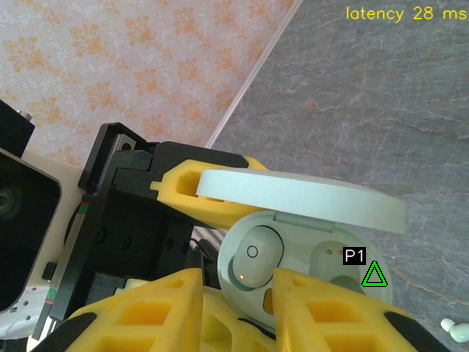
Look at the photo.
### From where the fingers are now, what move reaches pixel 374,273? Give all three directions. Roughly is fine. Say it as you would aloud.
Right by forty-one millimetres, then up by eight millimetres, then back by five millimetres.

